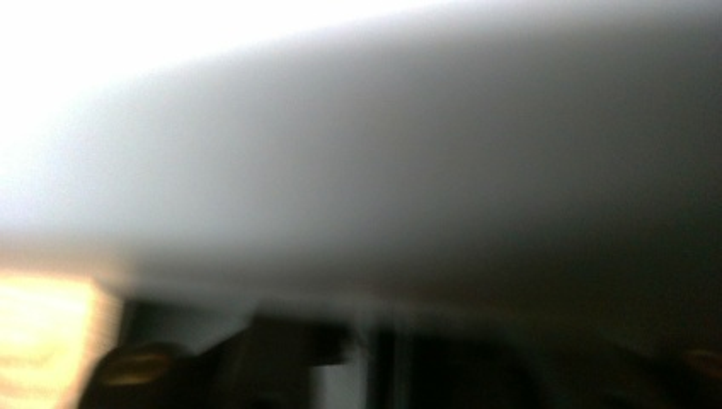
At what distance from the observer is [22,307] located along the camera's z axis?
0.704 ft

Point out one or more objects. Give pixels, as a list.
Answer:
- pale board (341, 128)
